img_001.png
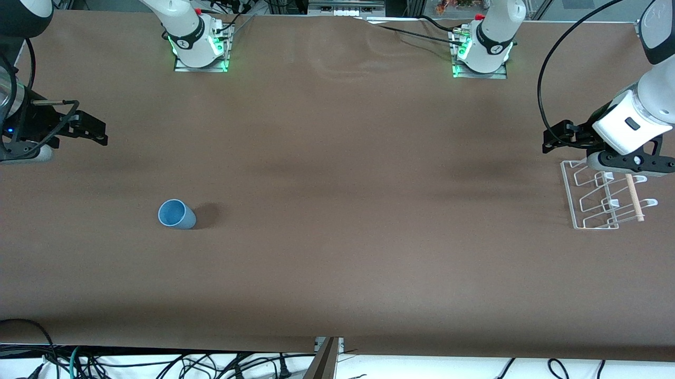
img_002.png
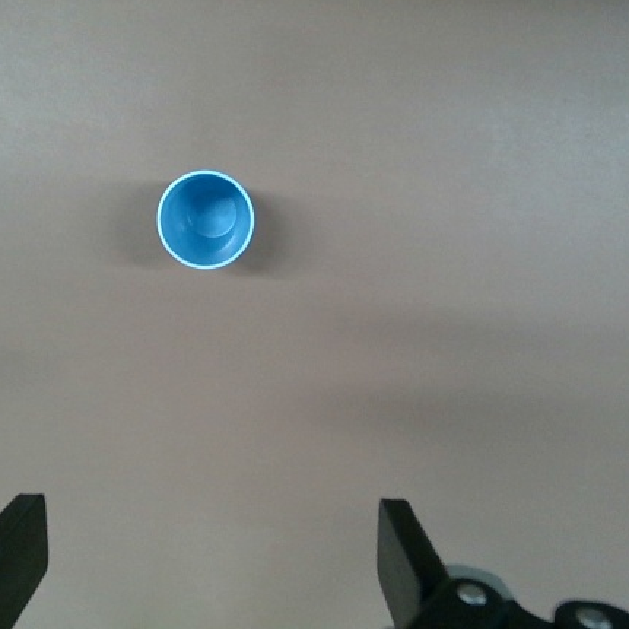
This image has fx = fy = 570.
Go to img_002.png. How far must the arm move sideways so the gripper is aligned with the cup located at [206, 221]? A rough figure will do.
3 centimeters left to line up with the cup located at [206, 221].

